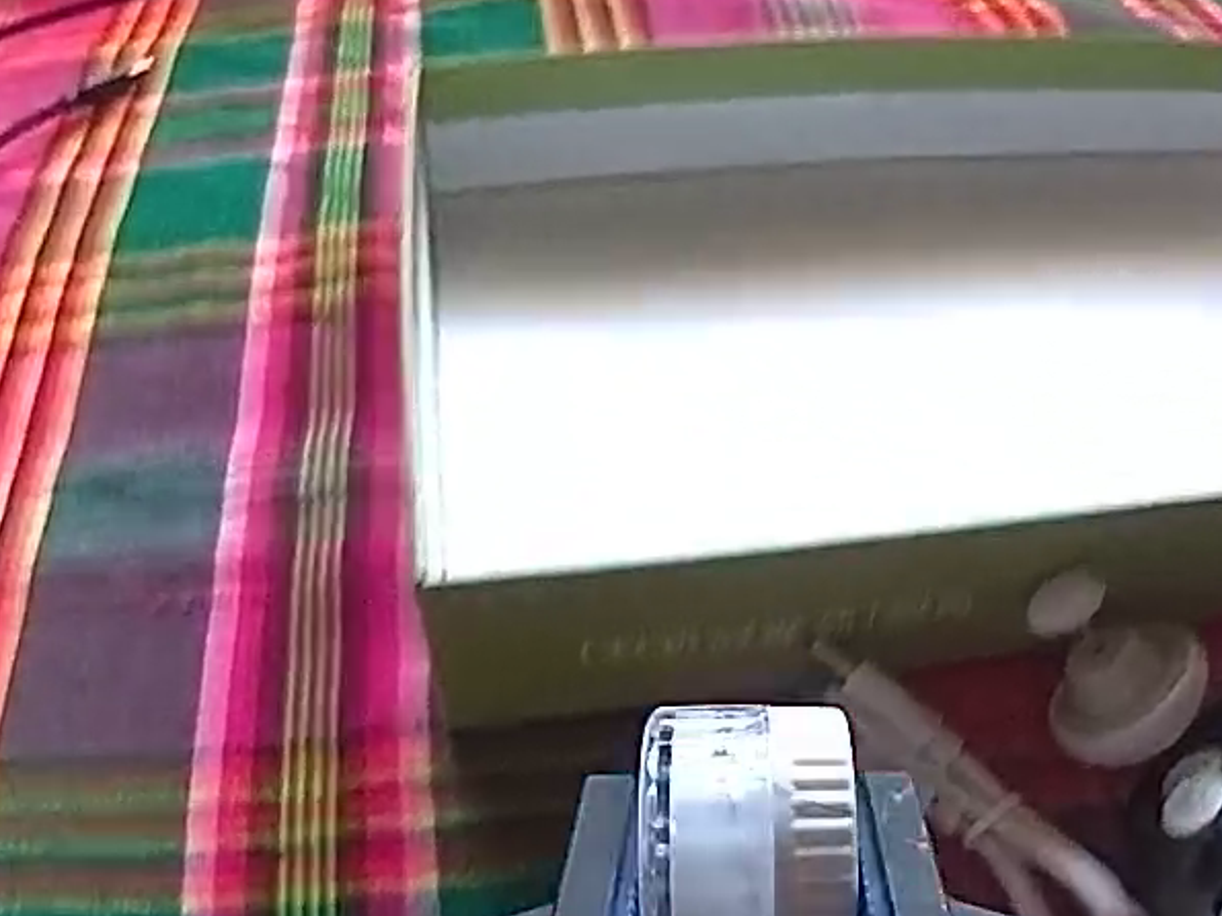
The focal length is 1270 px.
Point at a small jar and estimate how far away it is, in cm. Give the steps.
Pixel: (748, 873)
Opposite edges: (643, 853), (857, 853)
Size in pixels = 857 - 643 = 214 px
True size: about 1.8 cm
Distance = focal length * true size / size in pixels = 1270 * 1.8 / 214 = 10.7 cm
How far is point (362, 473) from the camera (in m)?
0.22
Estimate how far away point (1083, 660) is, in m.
0.18
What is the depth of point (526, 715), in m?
0.19
